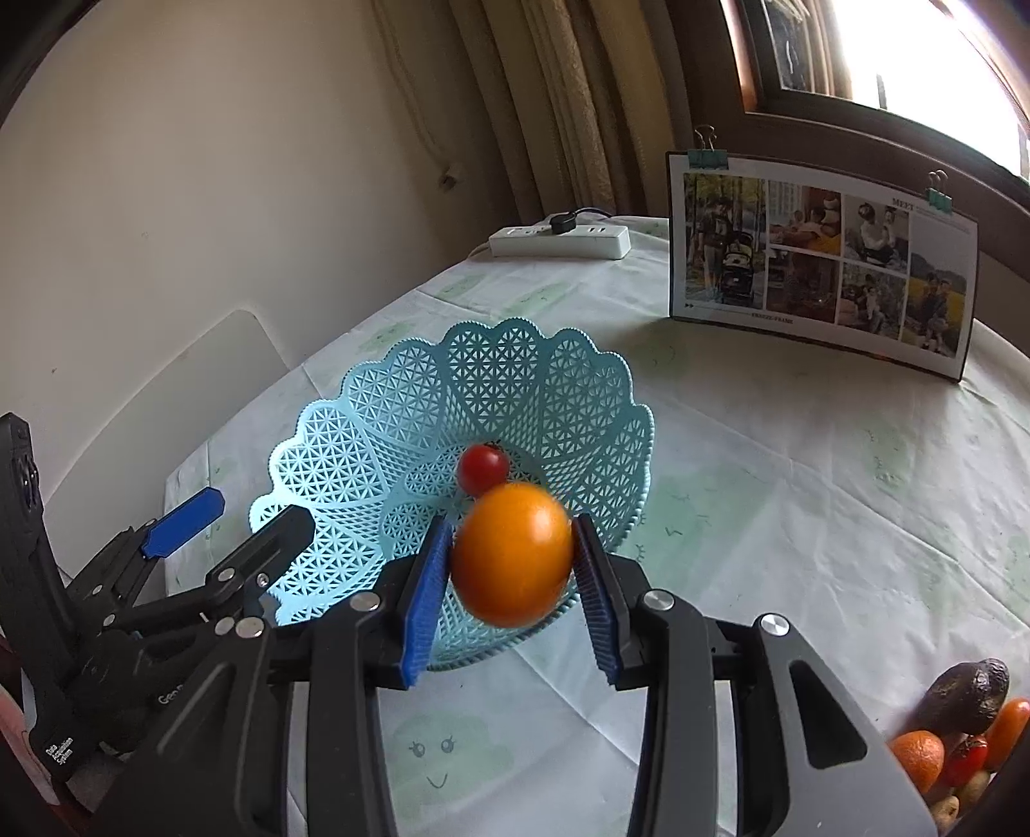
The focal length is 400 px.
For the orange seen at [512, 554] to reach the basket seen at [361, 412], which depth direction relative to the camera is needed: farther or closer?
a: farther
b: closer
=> a: farther
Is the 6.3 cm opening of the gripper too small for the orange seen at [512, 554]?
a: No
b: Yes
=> a: No
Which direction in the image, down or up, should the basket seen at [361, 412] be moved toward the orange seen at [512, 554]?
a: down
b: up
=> a: down
